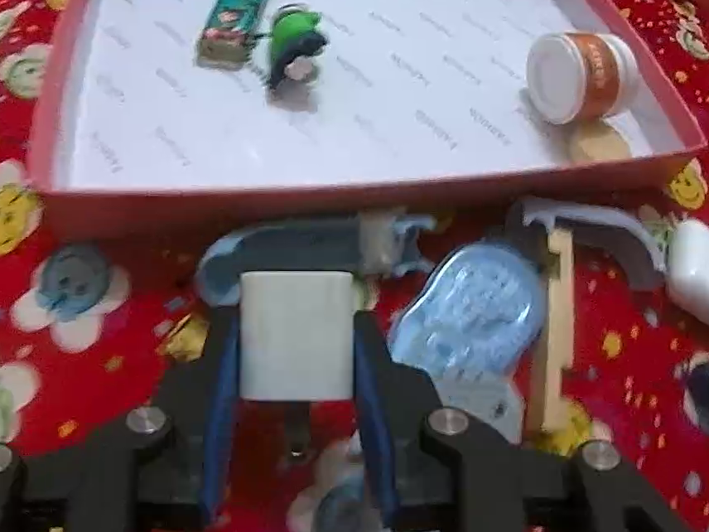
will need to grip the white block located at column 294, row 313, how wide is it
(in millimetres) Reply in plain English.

The width of the white block located at column 294, row 313 is 25 mm.

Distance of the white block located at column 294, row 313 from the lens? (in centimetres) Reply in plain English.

Measured from the camera, the white block located at column 294, row 313 is 11.1 cm away.

